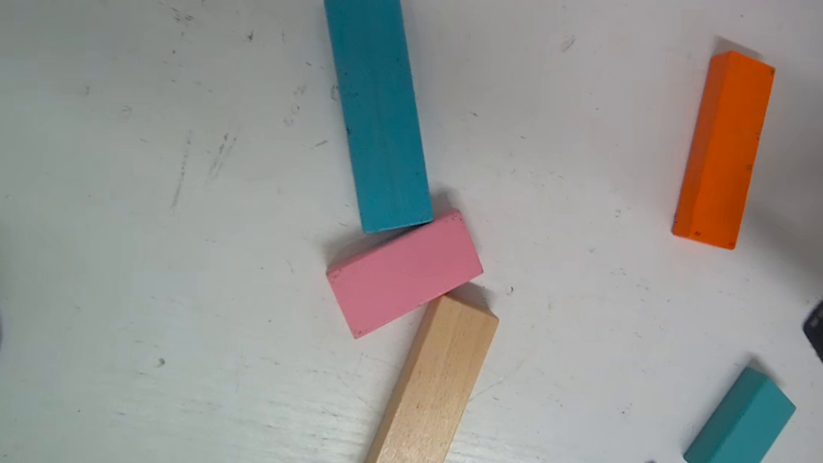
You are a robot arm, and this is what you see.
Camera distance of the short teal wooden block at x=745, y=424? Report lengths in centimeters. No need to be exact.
About 26 centimeters.

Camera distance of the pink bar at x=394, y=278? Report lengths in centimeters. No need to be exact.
About 20 centimeters.

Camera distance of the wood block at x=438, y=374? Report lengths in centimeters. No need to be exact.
About 21 centimeters.

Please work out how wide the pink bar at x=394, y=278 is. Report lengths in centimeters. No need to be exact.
About 3 centimeters.

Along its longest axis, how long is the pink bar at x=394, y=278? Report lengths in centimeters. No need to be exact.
About 6 centimeters.

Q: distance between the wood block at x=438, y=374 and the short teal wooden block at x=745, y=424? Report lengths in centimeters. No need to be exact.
About 17 centimeters.

